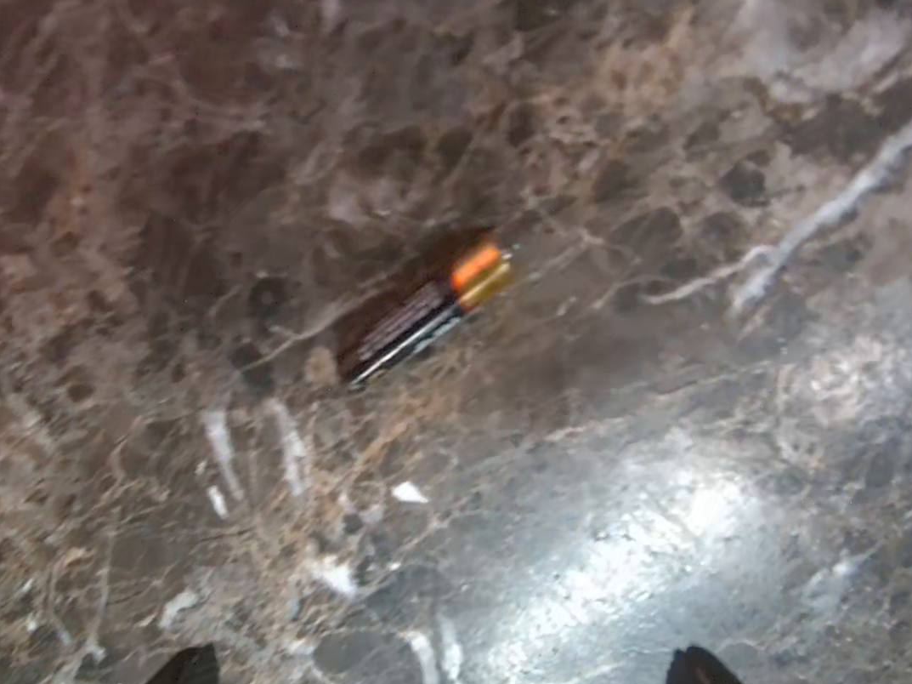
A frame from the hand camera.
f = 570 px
sideways move to the battery: 0.5 cm to the right
forward reach from the jaw tips to the battery: 4.7 cm
